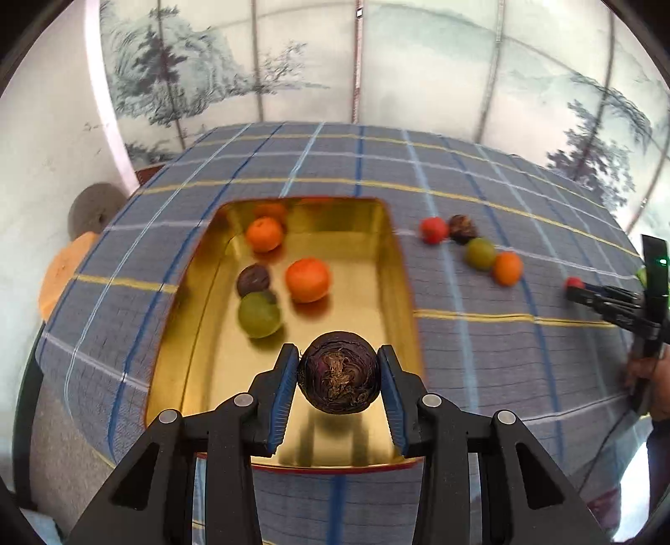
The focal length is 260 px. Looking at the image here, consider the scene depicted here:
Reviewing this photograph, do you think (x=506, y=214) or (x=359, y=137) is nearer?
(x=506, y=214)

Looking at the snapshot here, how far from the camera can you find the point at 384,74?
672 mm

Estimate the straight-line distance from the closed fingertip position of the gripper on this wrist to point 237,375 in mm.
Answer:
105

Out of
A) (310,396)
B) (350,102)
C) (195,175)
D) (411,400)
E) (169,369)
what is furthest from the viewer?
(350,102)

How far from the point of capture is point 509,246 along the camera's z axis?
290mm

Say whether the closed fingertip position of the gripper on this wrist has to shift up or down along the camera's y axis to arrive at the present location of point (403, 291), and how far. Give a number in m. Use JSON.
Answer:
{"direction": "up", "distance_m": 0.028}

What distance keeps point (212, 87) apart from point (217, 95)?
55 mm

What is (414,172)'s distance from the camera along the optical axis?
1.305 ft

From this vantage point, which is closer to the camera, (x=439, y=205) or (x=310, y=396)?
(x=310, y=396)

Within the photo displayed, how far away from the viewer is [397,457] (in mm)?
149

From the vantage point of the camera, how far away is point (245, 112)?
973 mm

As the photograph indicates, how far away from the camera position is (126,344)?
0.193m

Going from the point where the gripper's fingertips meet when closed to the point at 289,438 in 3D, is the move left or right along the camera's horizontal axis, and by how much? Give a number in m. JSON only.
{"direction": "left", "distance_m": 0.034}

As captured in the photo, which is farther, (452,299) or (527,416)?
(452,299)

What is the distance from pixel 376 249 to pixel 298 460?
8.43 inches

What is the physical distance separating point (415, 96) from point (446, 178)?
1.956 feet

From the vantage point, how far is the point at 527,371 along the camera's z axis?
184mm

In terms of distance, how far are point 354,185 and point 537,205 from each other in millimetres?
372

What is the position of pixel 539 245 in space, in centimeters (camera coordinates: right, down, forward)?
(30.8, -5.8, 29.8)

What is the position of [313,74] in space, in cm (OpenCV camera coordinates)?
(-9.0, -80.7, 75.2)

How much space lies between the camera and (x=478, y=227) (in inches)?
12.24

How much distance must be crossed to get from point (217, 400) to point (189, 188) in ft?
1.181

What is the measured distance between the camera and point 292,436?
16.0 centimetres

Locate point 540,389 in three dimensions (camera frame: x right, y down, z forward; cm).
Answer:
(19.3, 10.0, 17.1)

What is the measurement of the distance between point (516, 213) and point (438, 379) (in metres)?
0.335

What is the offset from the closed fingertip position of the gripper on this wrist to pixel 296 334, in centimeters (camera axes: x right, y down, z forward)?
(-3.3, 0.8, 8.1)

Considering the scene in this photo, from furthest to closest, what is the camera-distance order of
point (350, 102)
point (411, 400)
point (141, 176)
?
point (141, 176) → point (350, 102) → point (411, 400)
